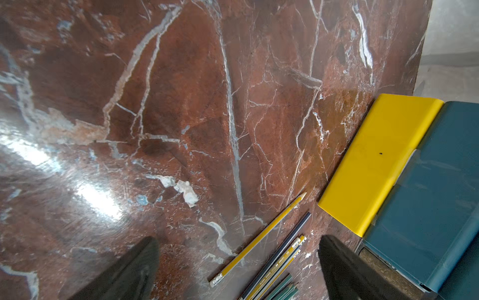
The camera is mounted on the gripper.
<question>Given the gripper's current pointing direction, how far ahead of the fingertips is the yellow pencil at [240, 256]?</question>
<answer>79 mm.</answer>
<question>What is the two-direction offset between the gripper axis and the yellow pencil at [240, 256]?</question>
<answer>2 mm right and 136 mm down.</answer>
